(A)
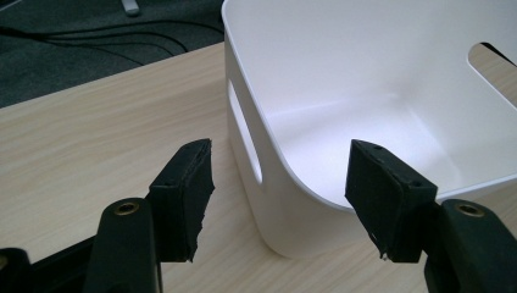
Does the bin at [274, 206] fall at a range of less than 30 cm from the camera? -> Yes.
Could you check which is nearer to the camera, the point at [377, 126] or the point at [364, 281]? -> The point at [364, 281].
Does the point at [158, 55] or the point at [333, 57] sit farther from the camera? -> The point at [158, 55].
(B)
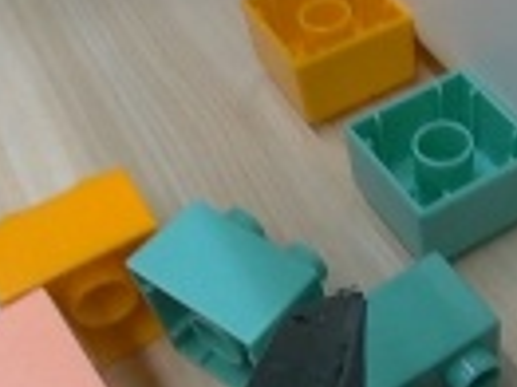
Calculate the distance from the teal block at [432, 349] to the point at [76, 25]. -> Roughly 16.9 cm.
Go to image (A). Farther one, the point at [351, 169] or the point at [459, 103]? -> The point at [459, 103].
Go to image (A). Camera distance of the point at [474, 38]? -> Roughly 26.2 cm.
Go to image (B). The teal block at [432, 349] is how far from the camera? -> Roughly 13.8 cm.
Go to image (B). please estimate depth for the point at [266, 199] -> Roughly 21.0 cm.
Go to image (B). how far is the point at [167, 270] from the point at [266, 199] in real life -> Roughly 5.4 cm.
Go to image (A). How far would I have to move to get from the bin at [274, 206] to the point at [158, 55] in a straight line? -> Roughly 128.5 cm.
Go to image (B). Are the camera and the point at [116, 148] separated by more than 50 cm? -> No.
